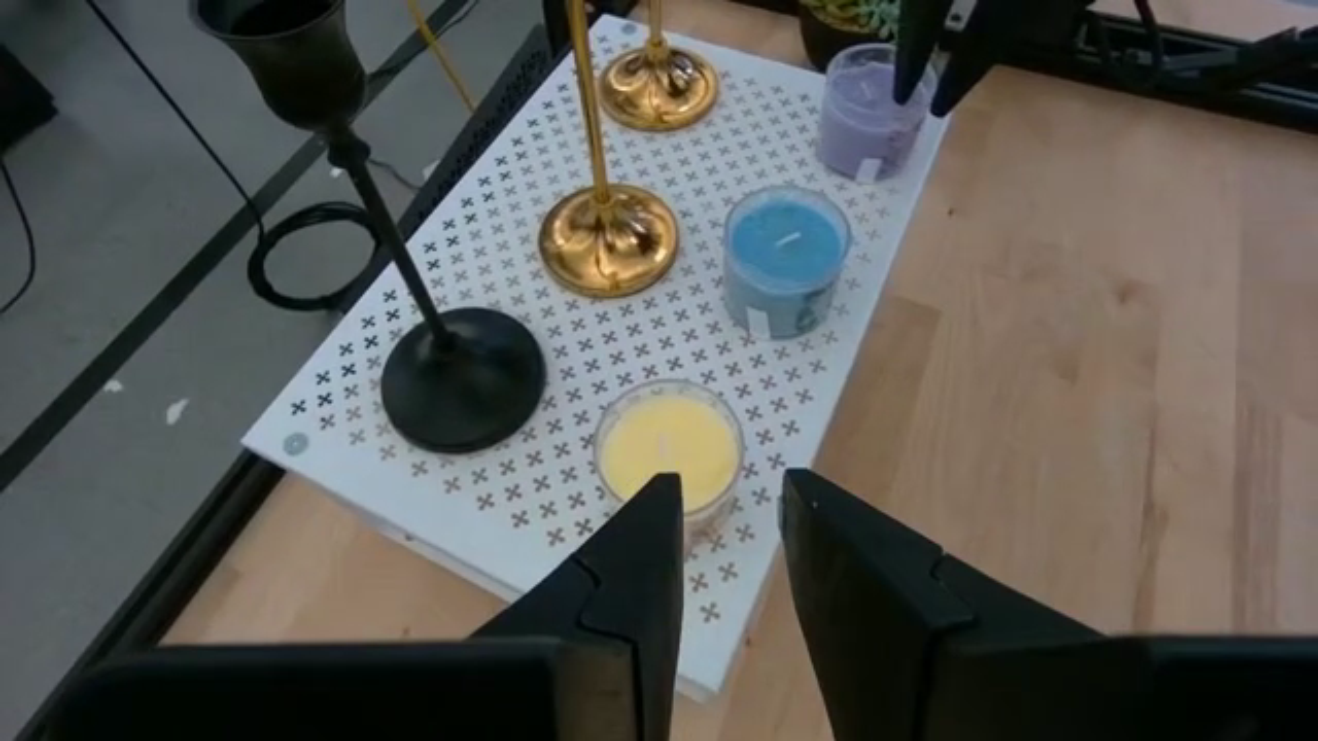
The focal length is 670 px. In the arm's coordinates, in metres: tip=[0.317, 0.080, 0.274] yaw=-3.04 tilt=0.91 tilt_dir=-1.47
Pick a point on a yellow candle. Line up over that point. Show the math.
Yellow candle: pixel (670, 433)
Going straight down, the gripper lands at: (694, 651)
Offset right in the image: about -0.009 m
Offset up in the image: about 0.062 m
Image right, in the arm's axes = (cos(yaw), sin(yaw)) = (cos(-3.04), sin(-3.04)) = (-0.995, -0.101)
Image up, in the arm's axes = (-sin(yaw), cos(yaw)) = (0.101, -0.995)
Move = offset right * image right + offset up * image up = -0.009 * (-0.995, -0.101) + 0.062 * (0.101, -0.995) = (0.015, -0.061) m
Target = tip + move = (0.317, 0.080) + (0.015, -0.061) = (0.332, 0.019) m
Distance to move = sqrt(0.015^2 + (-0.061)^2) = 0.063 m
Lined up to begin with (within 0.02 m)? 0.063 >= 0.02, so no
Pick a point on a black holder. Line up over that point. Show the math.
Black holder: pixel (464, 369)
Going straight down, the gripper lands at: (694, 651)
Offset right in the image: about -0.089 m
Offset up in the image: about 0.100 m
Image right, in the arm's axes = (cos(yaw), sin(yaw)) = (cos(-3.04), sin(-3.04)) = (-0.995, -0.101)
Image up, in the arm's axes = (-sin(yaw), cos(yaw)) = (0.101, -0.995)
Move = offset right * image right + offset up * image up = -0.089 * (-0.995, -0.101) + 0.100 * (0.101, -0.995) = (0.099, -0.091) m
Target = tip + move = (0.317, 0.080) + (0.099, -0.091) = (0.416, -0.011) m
Distance to move = sqrt(0.099^2 + (-0.091)^2) = 0.134 m
Lined up to begin with (within 0.02 m)? 0.134 >= 0.02, so no
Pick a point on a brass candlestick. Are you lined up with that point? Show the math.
Brass candlestick: pixel (662, 81)
Going straight down, the gripper lands at: (694, 651)
Offset right in the image: about -0.012 m
Offset up in the image: about 0.282 m
Image right, in the arm's axes = (cos(yaw), sin(yaw)) = (cos(-3.04), sin(-3.04)) = (-0.995, -0.101)
Image up, in the arm's axes = (-sin(yaw), cos(yaw)) = (0.101, -0.995)
Move = offset right * image right + offset up * image up = -0.012 * (-0.995, -0.101) + 0.282 * (0.101, -0.995) = (0.040, -0.279) m
Target = tip + move = (0.317, 0.080) + (0.040, -0.279) = (0.357, -0.199) m
Distance to move = sqrt(0.040^2 + (-0.279)^2) = 0.282 m
Lined up (within 0.02 m)? 0.282 >= 0.02, so no
